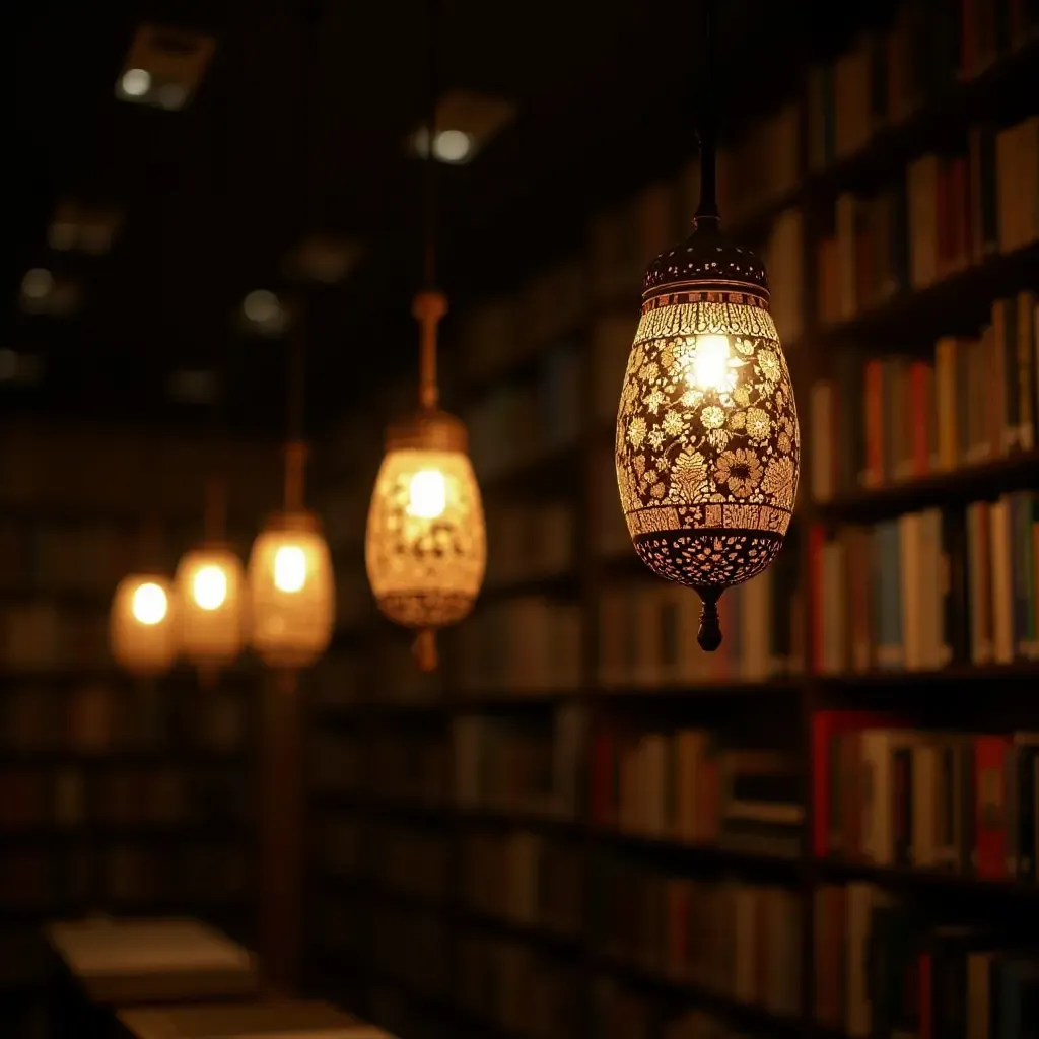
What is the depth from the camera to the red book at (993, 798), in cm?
243.8
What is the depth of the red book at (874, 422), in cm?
279.9
